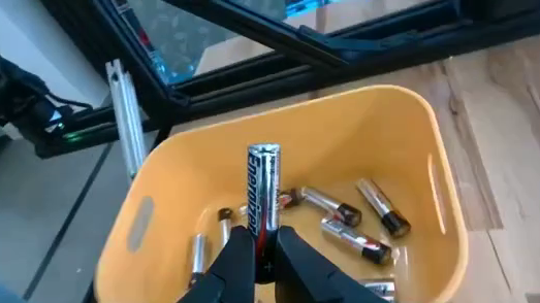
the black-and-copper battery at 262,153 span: 0.038 m.
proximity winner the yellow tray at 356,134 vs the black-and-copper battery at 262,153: The black-and-copper battery.
